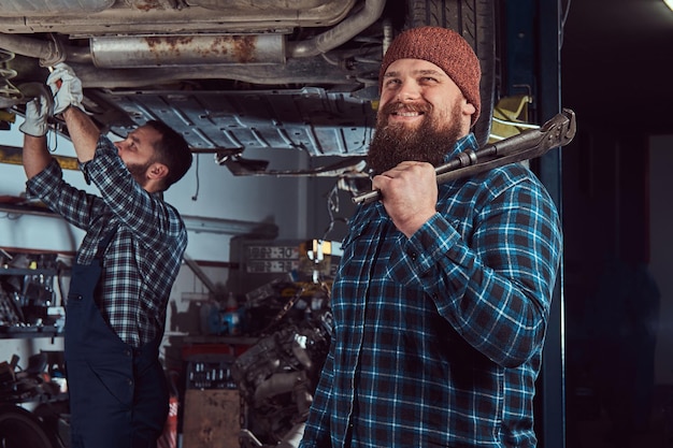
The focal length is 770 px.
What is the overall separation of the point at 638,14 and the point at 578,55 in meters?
0.80

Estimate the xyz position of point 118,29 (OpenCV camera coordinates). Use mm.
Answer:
(-629, -562, 2211)

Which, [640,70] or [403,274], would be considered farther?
[640,70]

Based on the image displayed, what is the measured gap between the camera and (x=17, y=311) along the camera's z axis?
480cm

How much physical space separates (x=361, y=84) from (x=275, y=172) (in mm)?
1409

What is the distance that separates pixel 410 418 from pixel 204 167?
7.54 metres

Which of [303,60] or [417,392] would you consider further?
[303,60]

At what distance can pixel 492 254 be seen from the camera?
3.93 ft

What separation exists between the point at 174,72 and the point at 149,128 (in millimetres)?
377

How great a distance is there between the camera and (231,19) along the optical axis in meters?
2.12

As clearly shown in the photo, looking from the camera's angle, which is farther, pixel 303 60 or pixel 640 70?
pixel 640 70

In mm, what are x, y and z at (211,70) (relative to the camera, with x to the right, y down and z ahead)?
(-407, -499, 2486)

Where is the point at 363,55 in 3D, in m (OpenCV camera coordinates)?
(0.08, -0.52, 2.37)

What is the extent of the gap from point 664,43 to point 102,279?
4500 millimetres

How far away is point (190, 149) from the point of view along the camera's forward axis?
324 cm

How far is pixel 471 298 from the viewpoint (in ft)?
3.59

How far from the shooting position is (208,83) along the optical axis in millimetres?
2707

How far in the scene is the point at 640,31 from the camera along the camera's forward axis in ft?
17.3

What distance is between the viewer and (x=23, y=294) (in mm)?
4879

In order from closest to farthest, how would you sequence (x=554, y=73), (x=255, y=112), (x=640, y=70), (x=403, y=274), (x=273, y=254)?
(x=403, y=274), (x=554, y=73), (x=255, y=112), (x=640, y=70), (x=273, y=254)

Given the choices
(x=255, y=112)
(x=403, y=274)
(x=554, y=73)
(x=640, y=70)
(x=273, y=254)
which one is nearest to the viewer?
(x=403, y=274)

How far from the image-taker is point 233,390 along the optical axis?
5.73 m

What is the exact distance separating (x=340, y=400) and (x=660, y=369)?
4858mm
